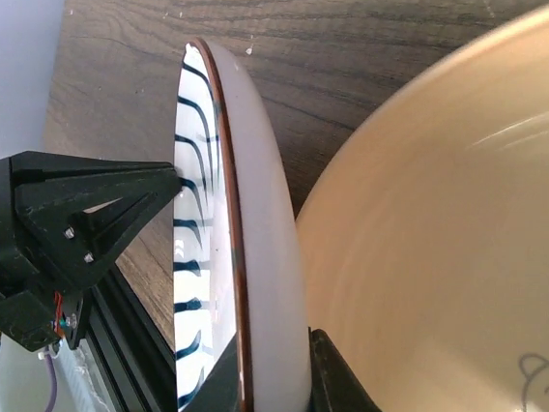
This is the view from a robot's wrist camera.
viewer distance to pixel <305, 75>: 18 centimetres
closer: pixel <188, 334> or pixel <72, 64>: pixel <188, 334>
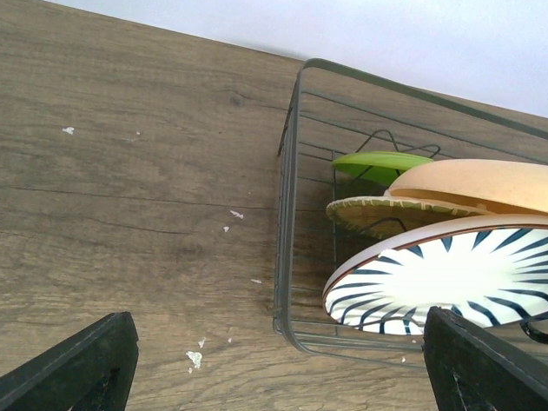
viewer distance to pixel <262, 56>: 45 centimetres
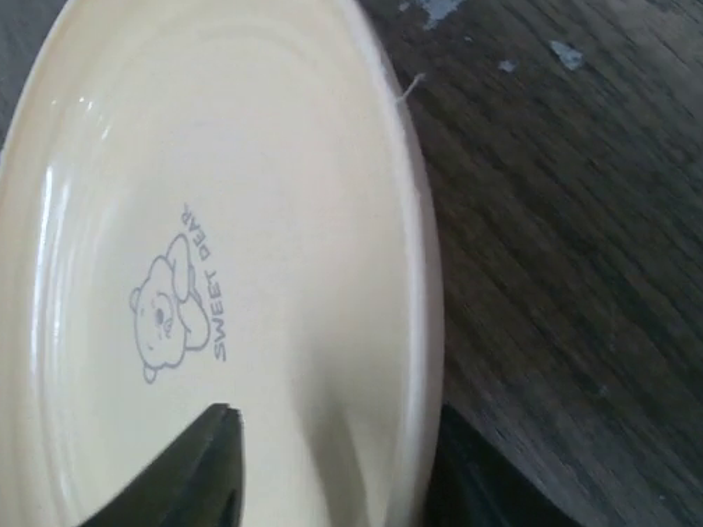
viewer distance to pixel <7, 56>: 22 centimetres
